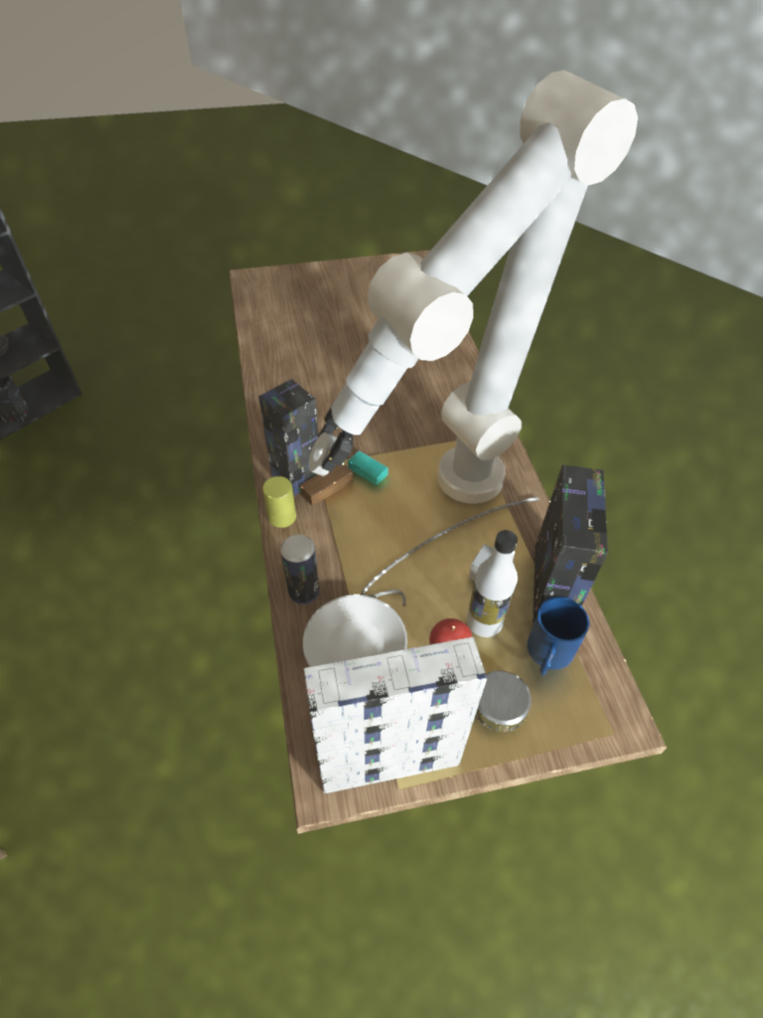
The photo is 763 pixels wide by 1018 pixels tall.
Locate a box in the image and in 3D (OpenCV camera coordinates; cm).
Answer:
[571,537], at (27.0, 4.0, 94.6)

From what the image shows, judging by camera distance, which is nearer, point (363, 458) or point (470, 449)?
point (470, 449)

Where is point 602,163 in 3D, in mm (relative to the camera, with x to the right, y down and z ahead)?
(276, -431, 832)

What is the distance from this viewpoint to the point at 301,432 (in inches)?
45.98

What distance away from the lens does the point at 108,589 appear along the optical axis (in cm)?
214.7

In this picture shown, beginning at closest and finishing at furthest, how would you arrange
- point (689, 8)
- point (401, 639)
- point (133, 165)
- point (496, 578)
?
point (496, 578) → point (401, 639) → point (689, 8) → point (133, 165)

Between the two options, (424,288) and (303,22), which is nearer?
(424,288)

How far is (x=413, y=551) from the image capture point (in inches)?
46.77

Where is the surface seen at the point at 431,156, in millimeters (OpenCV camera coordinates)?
(305, -2141, 4050)

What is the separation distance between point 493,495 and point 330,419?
39.9 centimetres

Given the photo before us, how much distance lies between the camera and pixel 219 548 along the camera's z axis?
7.394ft

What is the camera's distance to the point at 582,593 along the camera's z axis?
101.8cm

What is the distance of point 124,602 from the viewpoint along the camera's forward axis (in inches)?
83.31

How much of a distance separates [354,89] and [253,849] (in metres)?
4.262

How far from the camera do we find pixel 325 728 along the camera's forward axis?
2.448ft

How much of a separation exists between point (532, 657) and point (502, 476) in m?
0.358

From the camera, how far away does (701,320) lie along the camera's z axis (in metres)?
3.100

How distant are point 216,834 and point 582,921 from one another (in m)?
0.921
